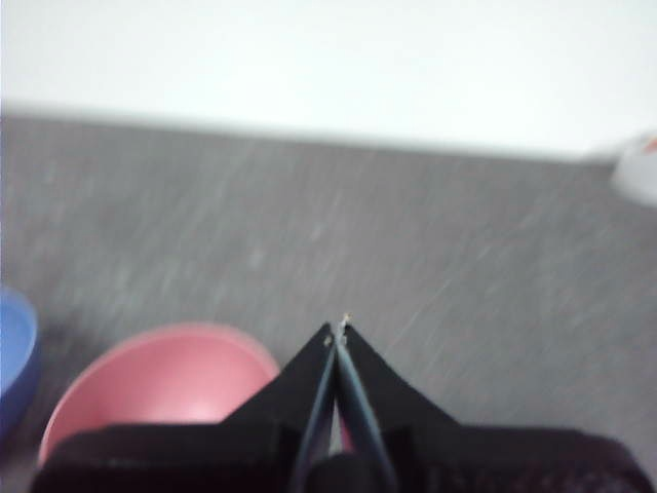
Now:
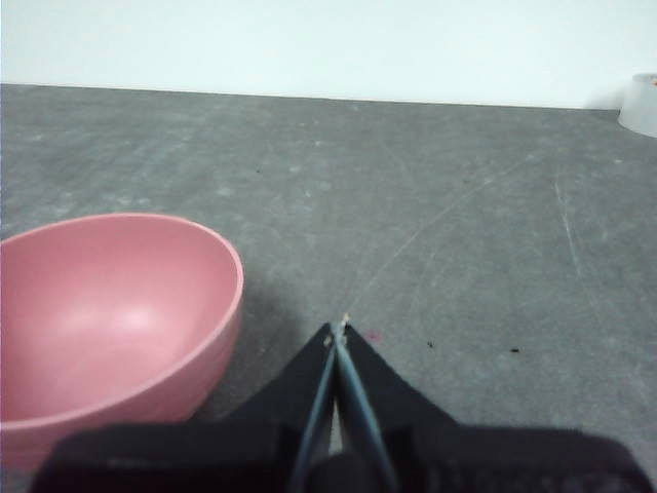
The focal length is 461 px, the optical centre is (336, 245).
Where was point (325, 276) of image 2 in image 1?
hidden
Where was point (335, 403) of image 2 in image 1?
on the gripper
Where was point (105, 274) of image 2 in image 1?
[178, 368]
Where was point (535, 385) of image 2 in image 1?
hidden
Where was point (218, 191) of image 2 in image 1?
[253, 257]
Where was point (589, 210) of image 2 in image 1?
[574, 285]
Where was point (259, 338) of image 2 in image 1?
hidden
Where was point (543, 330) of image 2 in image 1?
[522, 414]
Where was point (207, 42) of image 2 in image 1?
[237, 89]
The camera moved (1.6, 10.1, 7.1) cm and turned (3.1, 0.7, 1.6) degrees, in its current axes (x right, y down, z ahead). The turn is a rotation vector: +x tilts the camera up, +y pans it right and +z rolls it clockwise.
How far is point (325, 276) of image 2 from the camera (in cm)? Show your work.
Match in image 1: hidden, so can't triangulate
Estimated depth ≈ 35.4 cm
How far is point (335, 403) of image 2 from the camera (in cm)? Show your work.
Match in image 1: it moves with the camera, so can't triangulate
Estimated depth ≈ 12.1 cm
